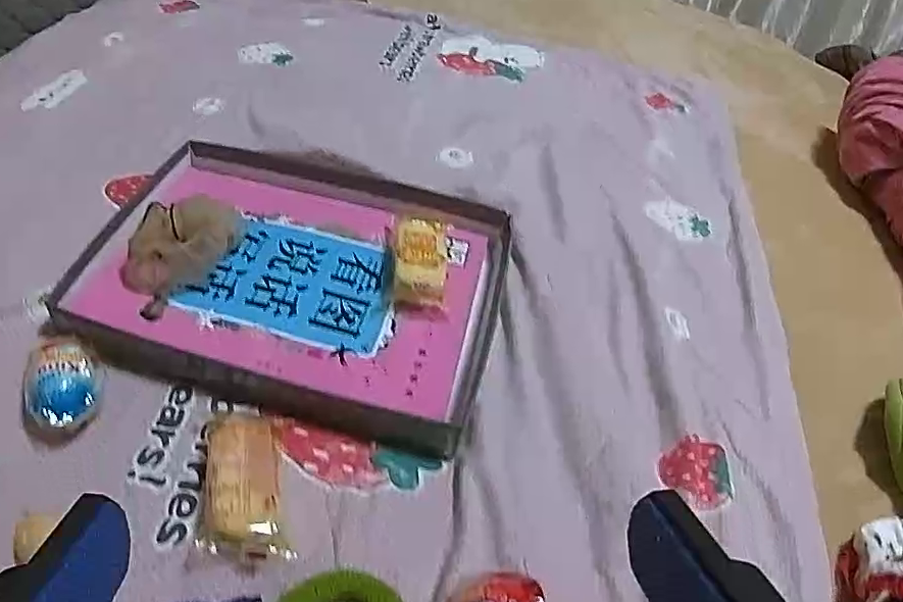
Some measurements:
Question: Suppose the picture is mirrored top-to-bottom. Is the yellow snack then to the right or left of the tan pouch?
Answer: right

Question: Switching this landscape shot to portrait by rotating it 90 degrees to the right, is the wrapped biscuit pack above or below the yellow snack?
Answer: above

Question: Is the left half of the image free of the wrapped biscuit pack?
Answer: no

Question: I want a half-size crop that includes the tan pouch. Which half do I discard, left or right?
Answer: right

Question: Zoomed in at the bottom of this image and scrolling up, which of the yellow snack or the wrapped biscuit pack comes into view first?
Answer: the wrapped biscuit pack

